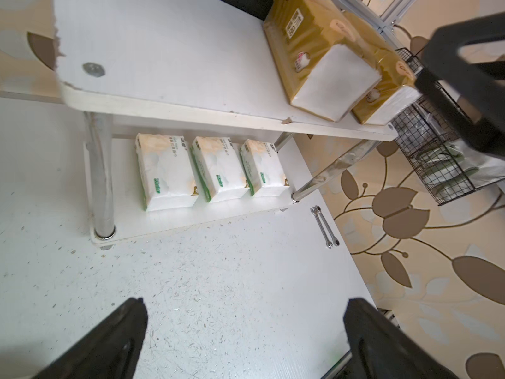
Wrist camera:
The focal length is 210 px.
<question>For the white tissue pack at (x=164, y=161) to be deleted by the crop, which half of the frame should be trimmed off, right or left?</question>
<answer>Left.</answer>
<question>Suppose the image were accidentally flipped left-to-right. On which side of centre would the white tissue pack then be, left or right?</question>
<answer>Right.</answer>
